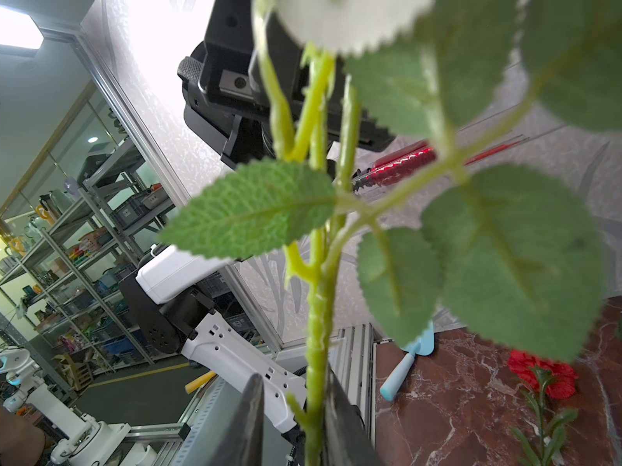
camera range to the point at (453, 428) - 423 millimetres
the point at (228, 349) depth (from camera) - 372 millimetres
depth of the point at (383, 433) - 462 millimetres
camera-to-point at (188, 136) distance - 614 millimetres
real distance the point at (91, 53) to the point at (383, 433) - 973 millimetres
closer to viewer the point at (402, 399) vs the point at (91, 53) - the point at (402, 399)
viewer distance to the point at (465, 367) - 494 millimetres
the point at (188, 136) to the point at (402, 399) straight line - 699 millimetres
